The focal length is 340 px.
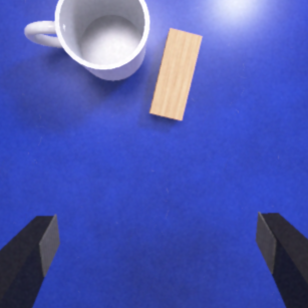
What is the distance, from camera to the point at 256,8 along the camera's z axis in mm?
366

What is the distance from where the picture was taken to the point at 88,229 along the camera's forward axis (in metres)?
0.390

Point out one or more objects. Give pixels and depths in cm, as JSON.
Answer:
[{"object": "block", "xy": [175, 74], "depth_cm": 34.3}, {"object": "mug", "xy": [99, 26], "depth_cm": 35.6}]

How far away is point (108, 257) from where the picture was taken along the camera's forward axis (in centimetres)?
39.6

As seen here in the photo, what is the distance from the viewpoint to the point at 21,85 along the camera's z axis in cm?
36.4

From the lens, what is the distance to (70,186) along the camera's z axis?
38.2cm
